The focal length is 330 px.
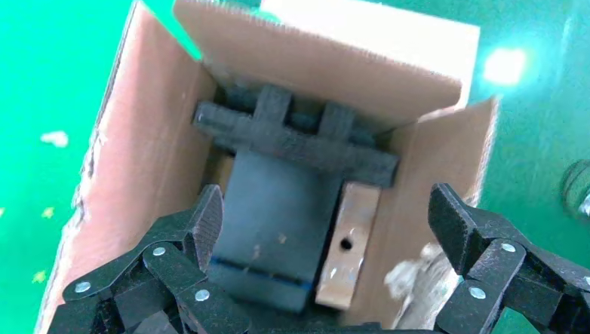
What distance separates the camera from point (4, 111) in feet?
1.422

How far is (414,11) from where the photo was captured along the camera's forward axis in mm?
460

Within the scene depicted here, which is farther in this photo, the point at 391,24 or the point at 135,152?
the point at 391,24

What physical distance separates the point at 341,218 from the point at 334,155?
112 millimetres

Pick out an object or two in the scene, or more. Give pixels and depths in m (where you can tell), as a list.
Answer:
- carton (315, 62)
- cardboard box (347, 254): 0.444 m

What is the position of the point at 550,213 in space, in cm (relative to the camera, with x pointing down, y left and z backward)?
(7.0, -38.4, -47.7)

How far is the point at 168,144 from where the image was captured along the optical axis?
0.340m

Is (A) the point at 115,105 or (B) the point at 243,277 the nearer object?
(A) the point at 115,105

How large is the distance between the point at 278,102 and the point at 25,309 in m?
0.438

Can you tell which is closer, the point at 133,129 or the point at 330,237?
the point at 133,129

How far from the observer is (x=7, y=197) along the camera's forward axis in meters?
0.439

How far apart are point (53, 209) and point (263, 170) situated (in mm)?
281

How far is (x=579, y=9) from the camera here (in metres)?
0.467

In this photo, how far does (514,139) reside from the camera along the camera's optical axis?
1.549ft

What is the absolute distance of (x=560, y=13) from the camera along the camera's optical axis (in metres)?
0.467

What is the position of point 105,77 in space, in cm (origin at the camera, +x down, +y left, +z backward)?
(-11.5, 24.3, -42.9)

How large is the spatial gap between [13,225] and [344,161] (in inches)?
17.36

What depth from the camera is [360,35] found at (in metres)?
0.455
